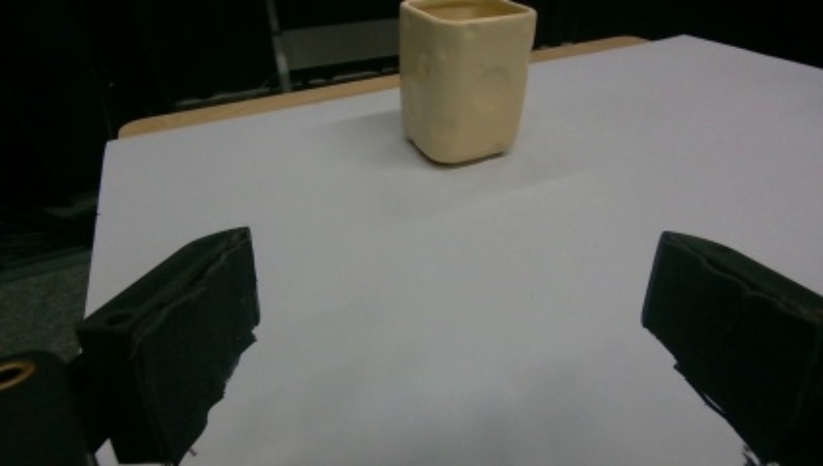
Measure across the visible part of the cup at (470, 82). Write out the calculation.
True span ≈ 9.9 cm
Opposite edges: (400, 82), (526, 82)
Span in pixels = 526 − 400 = 126 px
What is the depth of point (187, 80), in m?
1.947
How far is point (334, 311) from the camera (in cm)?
22.9
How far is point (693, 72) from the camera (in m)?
0.523
